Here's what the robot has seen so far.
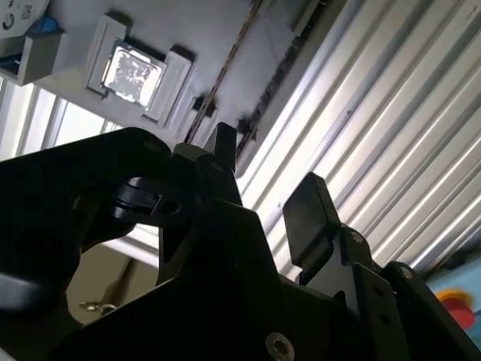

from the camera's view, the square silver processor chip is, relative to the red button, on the left.
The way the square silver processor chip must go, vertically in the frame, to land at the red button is down.
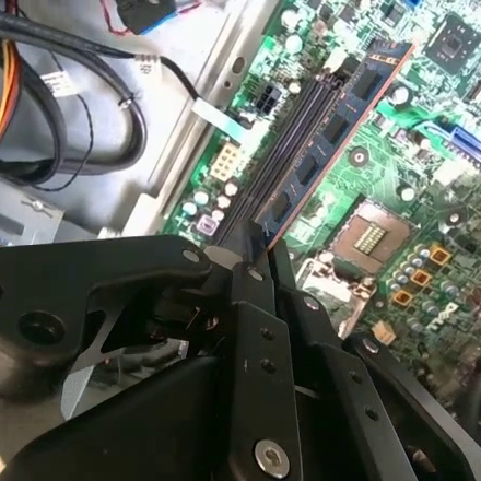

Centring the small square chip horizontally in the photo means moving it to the left.
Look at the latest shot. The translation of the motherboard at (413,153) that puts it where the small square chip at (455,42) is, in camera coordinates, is 1.1 cm right, 5.1 cm up and 2.8 cm back.
